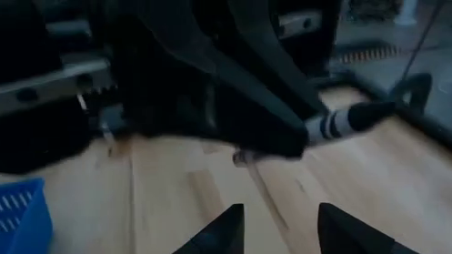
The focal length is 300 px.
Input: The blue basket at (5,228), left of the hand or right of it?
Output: Left
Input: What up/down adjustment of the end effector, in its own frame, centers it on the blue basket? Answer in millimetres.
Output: Down: 103 mm
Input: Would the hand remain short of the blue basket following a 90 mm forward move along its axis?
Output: Yep
